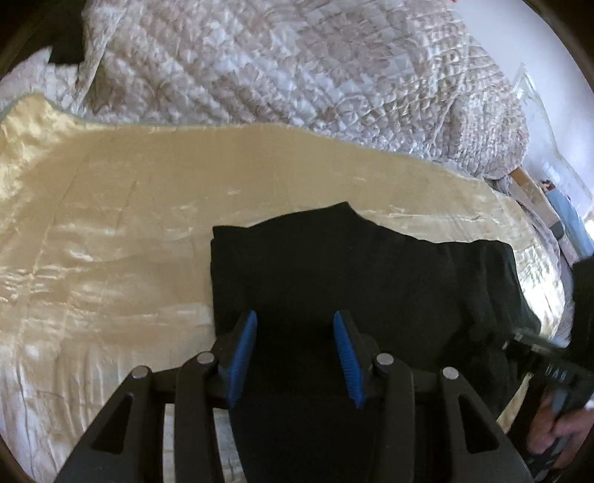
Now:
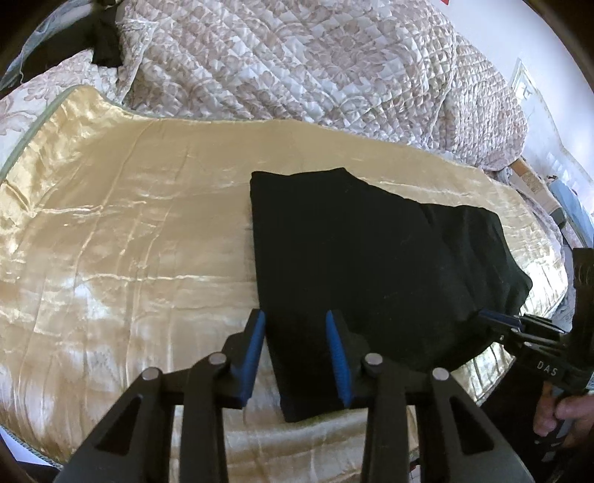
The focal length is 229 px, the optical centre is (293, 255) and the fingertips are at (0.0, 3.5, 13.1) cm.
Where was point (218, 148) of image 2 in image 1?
[177, 170]
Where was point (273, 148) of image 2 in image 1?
[250, 167]
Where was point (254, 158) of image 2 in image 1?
[223, 187]
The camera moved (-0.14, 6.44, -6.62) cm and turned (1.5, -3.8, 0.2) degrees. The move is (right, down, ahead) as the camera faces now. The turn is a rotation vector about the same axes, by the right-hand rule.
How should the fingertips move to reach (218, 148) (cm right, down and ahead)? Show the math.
In image 1: (177, 170)
Lens distortion: too large to triangulate
Depth by eye ≈ 27.3 cm
Right of the camera ≈ -10.2 cm
Down from the camera ≈ -14.3 cm
From the fingertips = (right, down, depth) − fingertips = (-10.2, -14.3, 27.3) − (0.0, 3.5, 13.1) = (-10.2, -17.8, 14.2) cm
Would the fingertips close on that exact spot? no
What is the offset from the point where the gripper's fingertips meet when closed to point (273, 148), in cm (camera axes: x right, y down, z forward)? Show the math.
In image 1: (250, 167)
Lens distortion: too large to triangulate
Depth by eye ≈ 29.4 cm
Right of the camera ≈ -2.8 cm
Down from the camera ≈ -14.9 cm
From the fingertips = (right, down, depth) − fingertips = (-2.8, -14.9, 29.4) − (0.0, 3.5, 13.1) = (-2.8, -18.4, 16.3) cm
Would the fingertips close on that exact spot? no
